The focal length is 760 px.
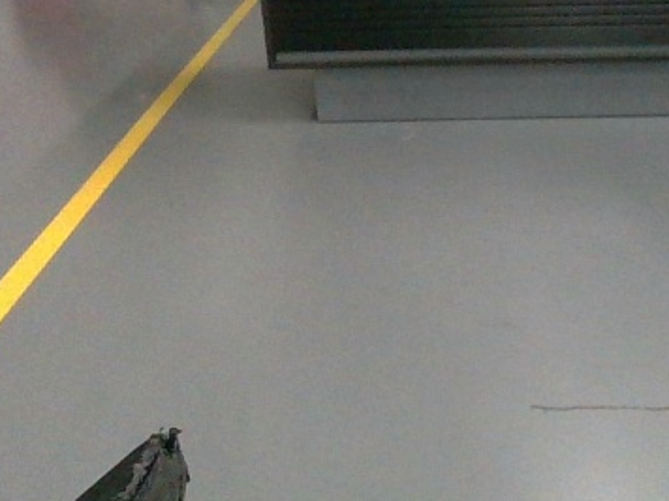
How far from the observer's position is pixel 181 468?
0.364 ft

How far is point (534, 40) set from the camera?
1.686m

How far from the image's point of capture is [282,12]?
171.1 centimetres

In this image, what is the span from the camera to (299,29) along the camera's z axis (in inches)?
67.94

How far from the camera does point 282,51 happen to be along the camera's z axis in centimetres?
174.5

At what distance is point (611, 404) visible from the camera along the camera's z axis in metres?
0.923
